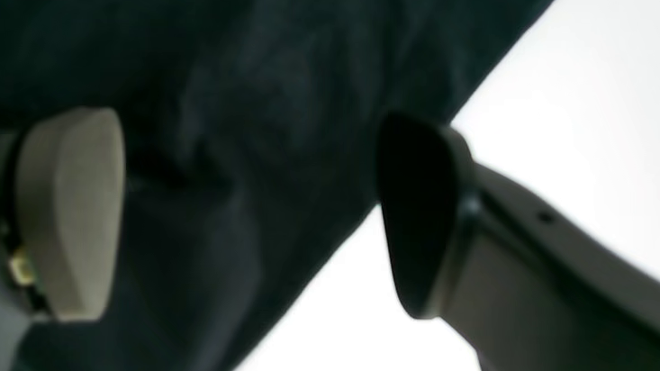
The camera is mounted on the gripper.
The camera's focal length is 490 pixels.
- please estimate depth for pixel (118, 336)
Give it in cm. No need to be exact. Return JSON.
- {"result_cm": 18}
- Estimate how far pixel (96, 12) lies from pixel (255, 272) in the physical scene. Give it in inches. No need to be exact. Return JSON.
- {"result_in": 5}
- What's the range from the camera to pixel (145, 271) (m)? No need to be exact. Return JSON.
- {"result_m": 0.18}
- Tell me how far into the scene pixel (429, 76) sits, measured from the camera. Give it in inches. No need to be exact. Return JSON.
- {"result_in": 9}
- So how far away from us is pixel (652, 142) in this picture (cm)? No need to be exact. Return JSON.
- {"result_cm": 29}
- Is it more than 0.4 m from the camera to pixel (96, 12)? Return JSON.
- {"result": false}
